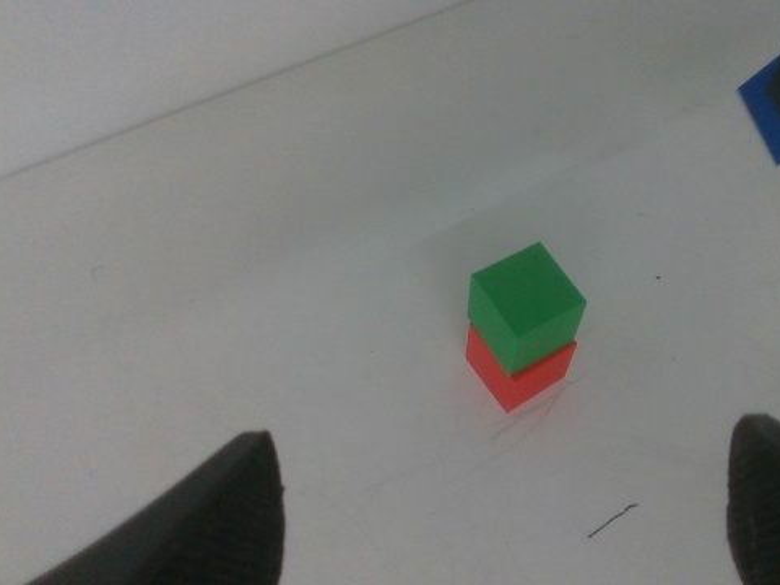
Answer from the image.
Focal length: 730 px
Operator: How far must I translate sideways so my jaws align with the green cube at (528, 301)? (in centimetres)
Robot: Just about 2.0 cm right.
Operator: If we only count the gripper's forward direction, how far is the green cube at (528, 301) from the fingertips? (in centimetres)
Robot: Roughly 28.6 cm ahead of the tips.
